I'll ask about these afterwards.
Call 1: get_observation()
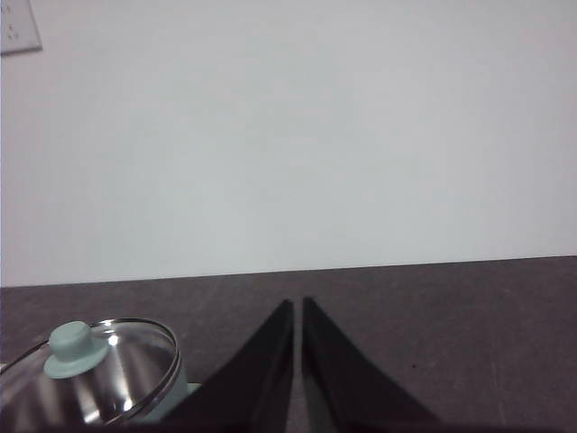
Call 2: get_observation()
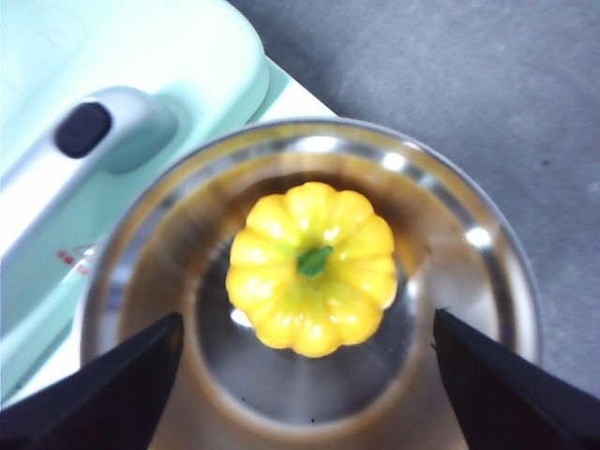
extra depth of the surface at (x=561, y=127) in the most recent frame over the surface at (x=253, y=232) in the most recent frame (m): 0.114
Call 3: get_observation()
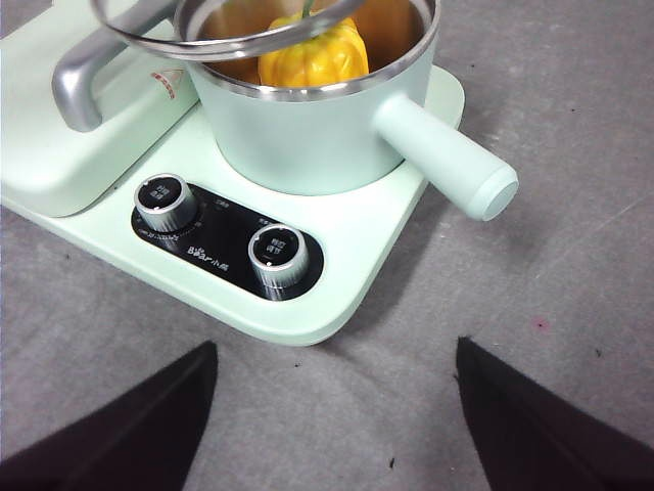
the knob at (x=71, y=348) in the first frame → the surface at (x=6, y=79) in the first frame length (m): 0.648
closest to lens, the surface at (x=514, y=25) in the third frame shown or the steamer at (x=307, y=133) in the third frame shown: steamer at (x=307, y=133) in the third frame shown
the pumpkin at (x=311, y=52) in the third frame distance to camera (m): 0.306
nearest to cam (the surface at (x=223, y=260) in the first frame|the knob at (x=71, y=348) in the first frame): knob at (x=71, y=348) in the first frame
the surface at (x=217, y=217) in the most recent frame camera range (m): 0.298
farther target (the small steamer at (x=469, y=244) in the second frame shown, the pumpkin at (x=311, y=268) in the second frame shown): pumpkin
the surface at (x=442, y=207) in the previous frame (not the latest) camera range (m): 0.154
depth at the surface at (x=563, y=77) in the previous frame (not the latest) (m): 0.298
